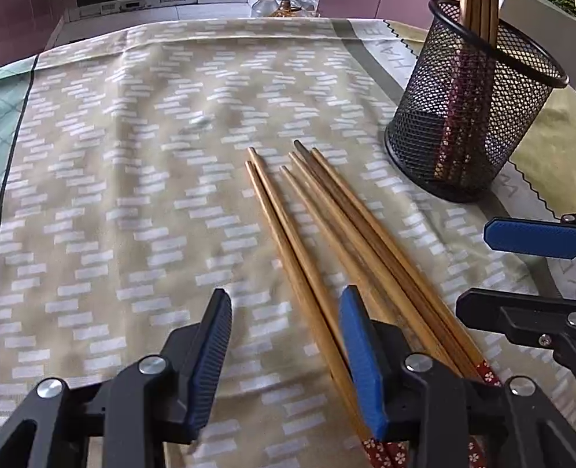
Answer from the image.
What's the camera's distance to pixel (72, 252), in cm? 14.2 centimeters
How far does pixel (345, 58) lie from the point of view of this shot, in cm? 27.9 centimeters
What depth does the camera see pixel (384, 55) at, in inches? 11.7 inches
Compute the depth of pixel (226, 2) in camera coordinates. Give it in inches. 79.8 inches
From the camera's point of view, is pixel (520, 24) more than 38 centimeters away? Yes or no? yes
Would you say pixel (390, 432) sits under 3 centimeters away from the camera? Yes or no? no
